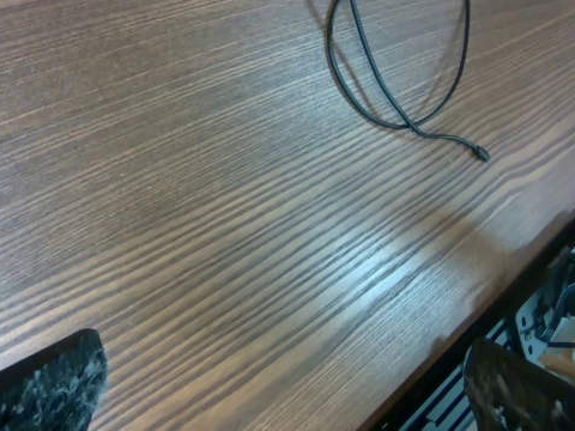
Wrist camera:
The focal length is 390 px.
(1) Need the closer of the spot at pixel 303,365 and the spot at pixel 23,351 to the camera.
A. the spot at pixel 303,365
B. the spot at pixel 23,351
Solution: B
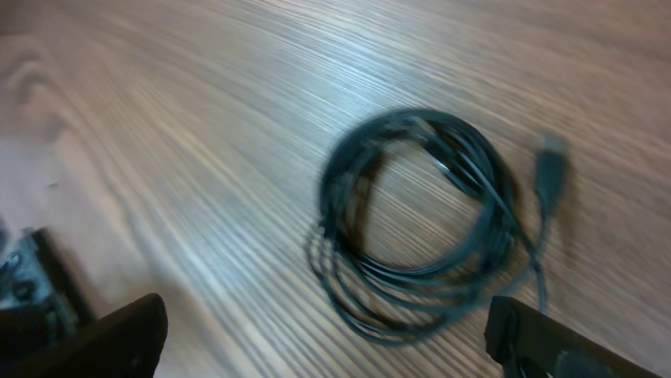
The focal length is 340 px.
(2) Need the closer of the spot at pixel 366,192 and the spot at pixel 128,352 to the camera.
A. the spot at pixel 366,192
B. the spot at pixel 128,352
Solution: B
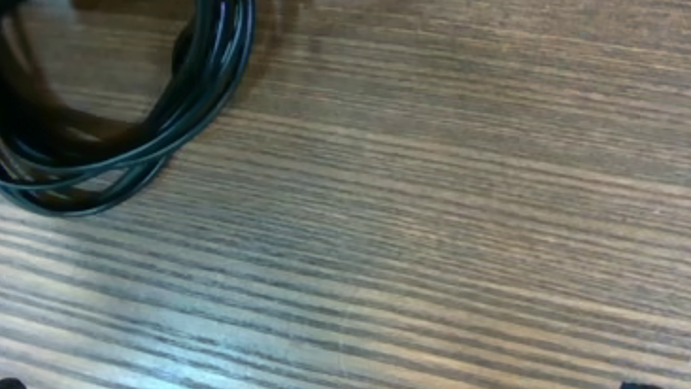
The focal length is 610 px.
(3) Need the closer of the spot at pixel 246,355 and the spot at pixel 657,17 to the camera.
A. the spot at pixel 246,355
B. the spot at pixel 657,17
Solution: B
